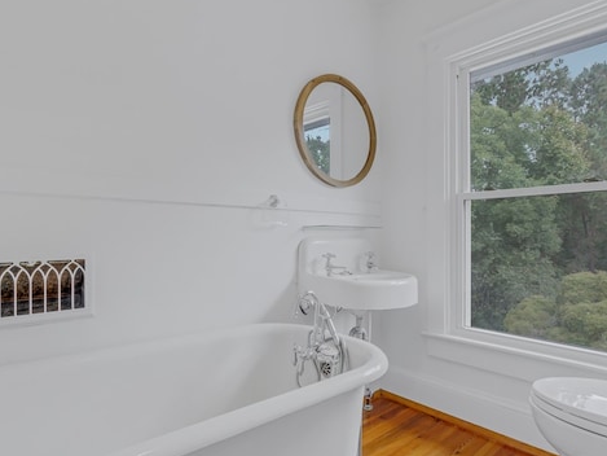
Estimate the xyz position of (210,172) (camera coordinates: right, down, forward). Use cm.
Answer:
(-41, -24, 176)

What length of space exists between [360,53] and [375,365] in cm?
197

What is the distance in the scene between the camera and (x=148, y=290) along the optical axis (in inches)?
62.2

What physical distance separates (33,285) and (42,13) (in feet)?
3.01

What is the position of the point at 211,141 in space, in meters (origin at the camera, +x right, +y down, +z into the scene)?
(-0.41, -0.39, 1.78)

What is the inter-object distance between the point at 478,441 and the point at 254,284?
4.37 feet

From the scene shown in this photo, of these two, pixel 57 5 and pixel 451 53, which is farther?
pixel 451 53

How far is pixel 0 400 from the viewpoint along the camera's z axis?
3.79 feet

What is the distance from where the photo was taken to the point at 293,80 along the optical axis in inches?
82.0

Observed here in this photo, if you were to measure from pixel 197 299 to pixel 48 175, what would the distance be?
72cm

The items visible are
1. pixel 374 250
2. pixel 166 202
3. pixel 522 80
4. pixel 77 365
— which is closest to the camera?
pixel 77 365

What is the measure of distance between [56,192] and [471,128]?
6.47ft

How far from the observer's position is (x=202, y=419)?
4.94ft

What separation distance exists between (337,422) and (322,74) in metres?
1.80

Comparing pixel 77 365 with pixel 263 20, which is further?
pixel 263 20

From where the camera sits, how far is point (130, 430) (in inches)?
53.3

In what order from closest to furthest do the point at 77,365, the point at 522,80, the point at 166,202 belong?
the point at 77,365 → the point at 166,202 → the point at 522,80

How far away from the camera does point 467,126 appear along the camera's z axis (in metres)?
2.12

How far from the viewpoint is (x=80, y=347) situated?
1430 mm

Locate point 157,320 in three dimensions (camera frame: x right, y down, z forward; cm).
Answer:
(-59, 38, 160)

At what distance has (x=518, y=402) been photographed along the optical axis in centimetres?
178

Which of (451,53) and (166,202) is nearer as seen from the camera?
(166,202)

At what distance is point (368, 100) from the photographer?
2.46m
